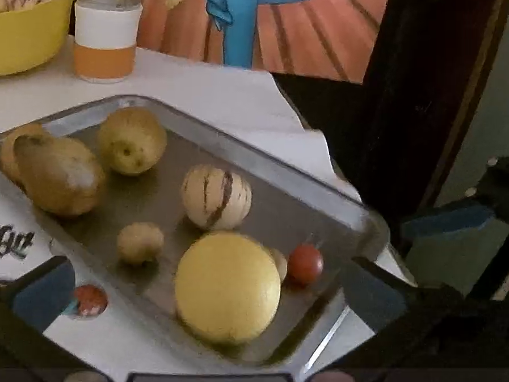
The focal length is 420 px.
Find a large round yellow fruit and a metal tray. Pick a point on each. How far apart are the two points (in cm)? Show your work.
Large round yellow fruit: at (226, 280), depth: about 20.0 cm
Metal tray: at (295, 209), depth: about 33.4 cm
Offset in the image plane: about 6.5 cm
Depth offset = 33.4 - 20.0 = 13.4 cm
Total distance = sqrt(offset in the image plane^2 + depth offset^2) = sqrt(6.5^2 + 13.4^2) = 14.9 cm
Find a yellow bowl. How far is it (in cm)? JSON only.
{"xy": [1, 45], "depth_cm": 41.8}
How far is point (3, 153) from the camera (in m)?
0.30
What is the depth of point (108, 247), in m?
0.27
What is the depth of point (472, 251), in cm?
73.8
